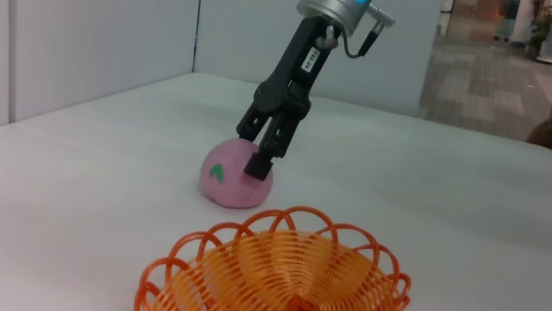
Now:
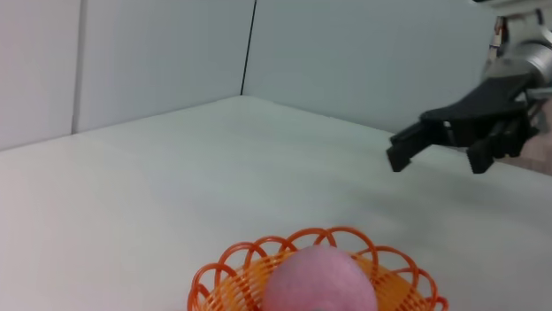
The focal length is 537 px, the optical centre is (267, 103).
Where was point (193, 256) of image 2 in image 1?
[143, 248]
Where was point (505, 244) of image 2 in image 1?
[462, 208]
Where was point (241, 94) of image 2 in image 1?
[193, 71]
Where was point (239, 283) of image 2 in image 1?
[192, 275]
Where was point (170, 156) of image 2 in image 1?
[116, 141]
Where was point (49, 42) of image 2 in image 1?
out of view
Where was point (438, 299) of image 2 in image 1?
[400, 273]
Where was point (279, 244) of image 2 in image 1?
[235, 228]
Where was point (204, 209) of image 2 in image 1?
[155, 196]
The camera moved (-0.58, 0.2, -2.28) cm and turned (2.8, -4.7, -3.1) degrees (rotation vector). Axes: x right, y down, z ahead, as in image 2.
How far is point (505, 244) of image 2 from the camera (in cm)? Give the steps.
In image 1: (462, 208)
Lens distortion: small
Without the rotation = (462, 208) rotated by (-2.8, 4.7, 3.1) degrees = (509, 252)
Parallax in y = 252 - 244 = 8 px, too small to triangulate
Estimated depth ≈ 49.7 cm
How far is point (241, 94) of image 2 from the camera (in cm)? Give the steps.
In image 1: (193, 71)
Lens distortion: small
Without the rotation = (193, 71) rotated by (-2.8, 4.7, 3.1) degrees = (239, 95)
Parallax in x = 239 - 241 = -2 px, too small to triangulate
Estimated depth ≈ 91.0 cm
